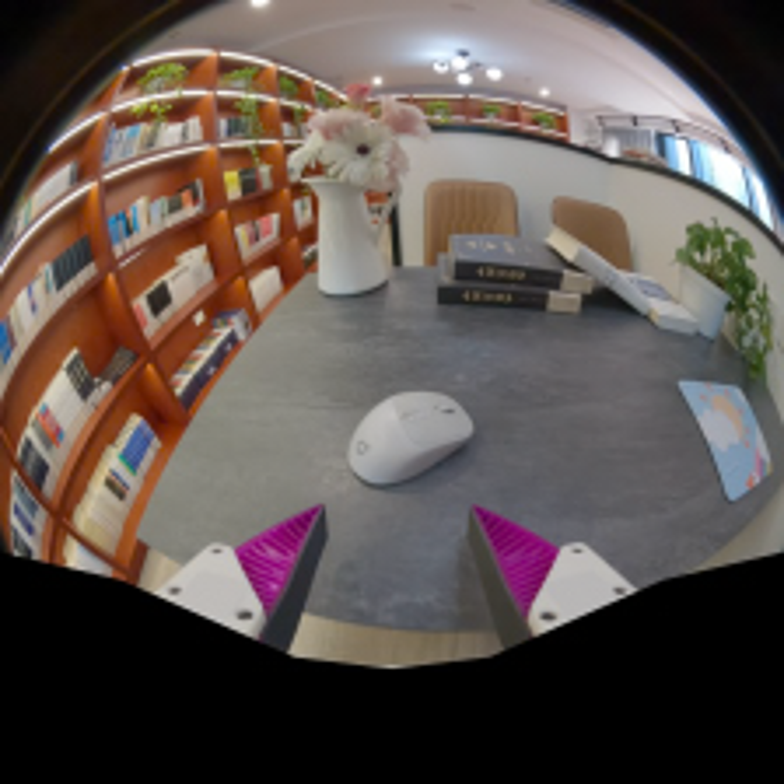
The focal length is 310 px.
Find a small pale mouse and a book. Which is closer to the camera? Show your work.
Small pale mouse: at (407, 435), depth ≈ 22.7 cm
Book: at (449, 292), depth ≈ 43.5 cm
Comparison: 22.7 < 43.5
Closer: small pale mouse
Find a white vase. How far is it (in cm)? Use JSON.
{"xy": [348, 257], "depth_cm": 46.4}
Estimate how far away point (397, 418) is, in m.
0.235
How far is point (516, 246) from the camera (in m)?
0.468
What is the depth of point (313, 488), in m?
0.238
